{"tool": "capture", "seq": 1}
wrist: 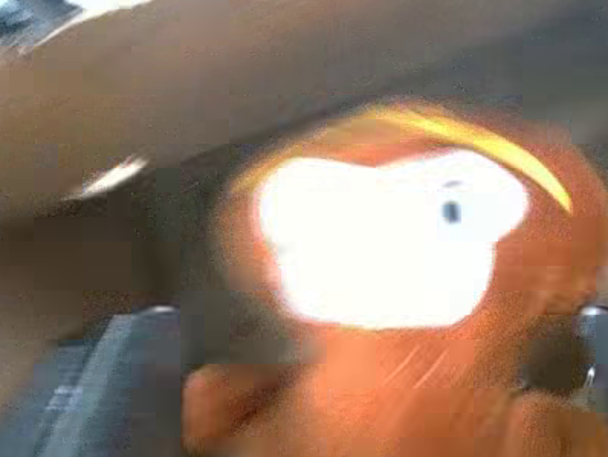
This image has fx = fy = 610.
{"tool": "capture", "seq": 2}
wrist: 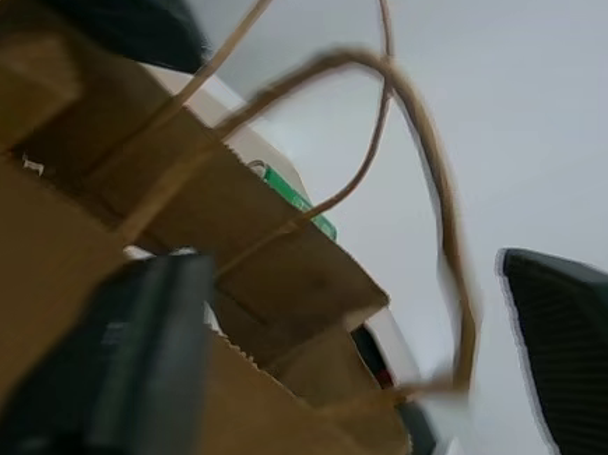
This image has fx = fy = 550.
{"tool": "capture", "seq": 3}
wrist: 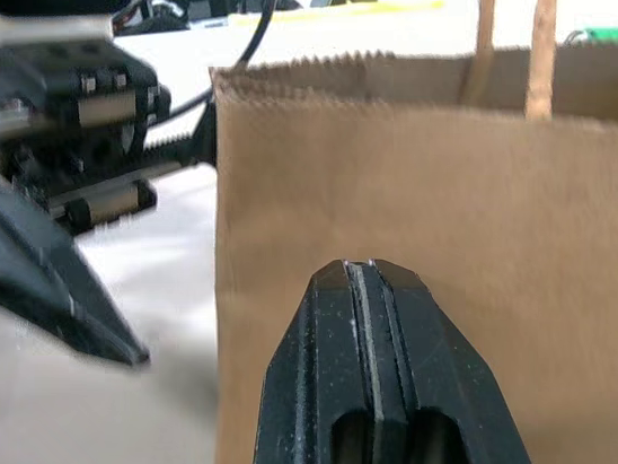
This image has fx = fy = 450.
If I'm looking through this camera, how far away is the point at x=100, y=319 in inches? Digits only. 3.5
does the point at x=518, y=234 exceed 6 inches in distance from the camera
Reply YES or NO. NO
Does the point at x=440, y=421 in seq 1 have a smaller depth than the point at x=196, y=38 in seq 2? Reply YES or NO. YES
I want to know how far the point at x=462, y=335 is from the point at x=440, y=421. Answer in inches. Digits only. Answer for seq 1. 0.6
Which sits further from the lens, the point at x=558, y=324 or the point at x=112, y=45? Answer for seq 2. point at x=112, y=45
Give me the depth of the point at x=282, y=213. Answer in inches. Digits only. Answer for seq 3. 3.8
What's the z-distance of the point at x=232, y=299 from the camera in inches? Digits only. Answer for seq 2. 12.6
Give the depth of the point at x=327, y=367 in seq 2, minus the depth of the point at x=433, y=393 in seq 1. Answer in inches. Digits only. 7.3
